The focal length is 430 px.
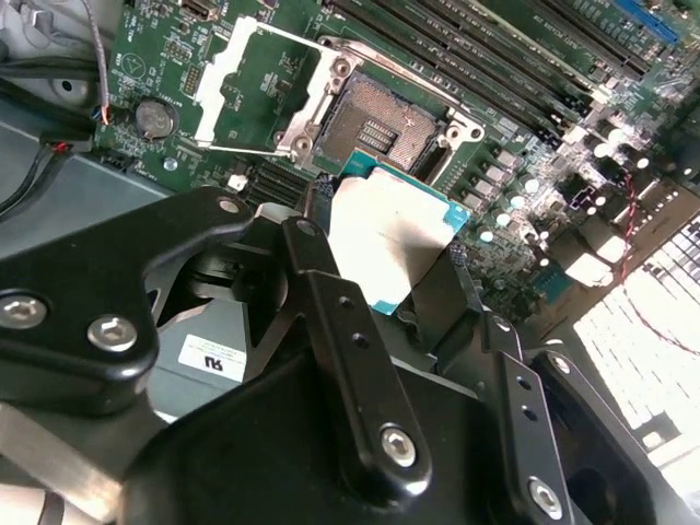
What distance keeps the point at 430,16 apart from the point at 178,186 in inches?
6.77

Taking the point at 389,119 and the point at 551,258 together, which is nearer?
the point at 389,119

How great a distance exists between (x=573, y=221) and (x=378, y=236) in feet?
0.60

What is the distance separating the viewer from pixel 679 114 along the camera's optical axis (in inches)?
9.23

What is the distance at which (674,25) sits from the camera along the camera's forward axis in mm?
196

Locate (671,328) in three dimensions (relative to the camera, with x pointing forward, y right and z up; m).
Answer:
(0.219, 0.165, -0.035)

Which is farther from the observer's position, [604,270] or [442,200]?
[604,270]

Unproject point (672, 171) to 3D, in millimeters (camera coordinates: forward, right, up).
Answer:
(242, 182, 50)

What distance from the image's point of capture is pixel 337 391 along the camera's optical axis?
0.226ft

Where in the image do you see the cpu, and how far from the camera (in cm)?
[400, 235], 14.9 cm

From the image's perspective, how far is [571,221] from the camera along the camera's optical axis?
0.896 feet

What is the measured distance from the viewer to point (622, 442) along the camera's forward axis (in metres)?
0.09

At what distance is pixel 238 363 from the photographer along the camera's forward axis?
20.0cm

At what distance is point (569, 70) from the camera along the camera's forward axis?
201 mm

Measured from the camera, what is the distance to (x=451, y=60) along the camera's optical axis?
0.22m

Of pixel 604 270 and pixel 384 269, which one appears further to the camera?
pixel 604 270

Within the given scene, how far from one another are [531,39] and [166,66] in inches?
7.34

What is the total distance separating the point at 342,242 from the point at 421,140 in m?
0.12
